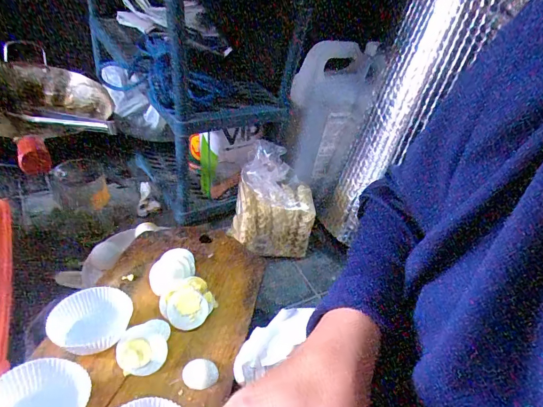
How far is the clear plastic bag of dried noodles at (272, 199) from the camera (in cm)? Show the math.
Edge pixels: (270, 141), (270, 256)
True span: about 19.8 cm
Span in pixels = 256 - 141 = 115 px
Focal length: about 370 px
Depth = focal length * true span / span in pixels = 370 * 19.8 / 115 = 63.7 cm
